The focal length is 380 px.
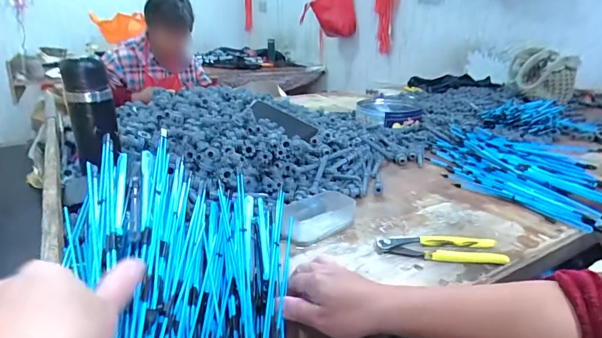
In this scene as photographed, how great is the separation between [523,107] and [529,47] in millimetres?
538

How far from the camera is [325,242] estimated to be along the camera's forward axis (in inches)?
21.60

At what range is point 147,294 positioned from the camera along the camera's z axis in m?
0.259

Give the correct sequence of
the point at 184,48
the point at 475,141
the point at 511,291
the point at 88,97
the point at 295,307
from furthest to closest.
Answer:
the point at 184,48
the point at 475,141
the point at 88,97
the point at 295,307
the point at 511,291

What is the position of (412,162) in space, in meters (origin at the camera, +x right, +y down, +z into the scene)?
(0.248, -0.014, 0.858)

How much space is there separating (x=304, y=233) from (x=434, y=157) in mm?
463

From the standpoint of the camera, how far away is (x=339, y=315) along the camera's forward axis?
0.341 m

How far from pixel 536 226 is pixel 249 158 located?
490mm

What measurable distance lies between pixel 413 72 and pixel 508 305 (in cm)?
169.6

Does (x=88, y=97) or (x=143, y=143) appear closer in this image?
(x=88, y=97)

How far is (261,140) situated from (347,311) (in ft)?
1.440

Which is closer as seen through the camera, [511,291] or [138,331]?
[138,331]

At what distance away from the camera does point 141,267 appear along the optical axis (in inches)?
10.47

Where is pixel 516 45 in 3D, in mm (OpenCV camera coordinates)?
(934, -535, 1667)

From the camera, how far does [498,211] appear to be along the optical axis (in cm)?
63.3

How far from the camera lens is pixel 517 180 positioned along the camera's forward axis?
2.386 ft

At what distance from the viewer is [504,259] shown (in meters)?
0.504

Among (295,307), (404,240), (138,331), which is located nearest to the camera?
(138,331)

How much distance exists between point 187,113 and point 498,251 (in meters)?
0.606

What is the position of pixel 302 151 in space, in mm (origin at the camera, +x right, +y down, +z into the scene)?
(3, -33, 743)

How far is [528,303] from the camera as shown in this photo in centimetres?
31.5

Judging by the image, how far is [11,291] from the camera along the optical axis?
0.195 meters
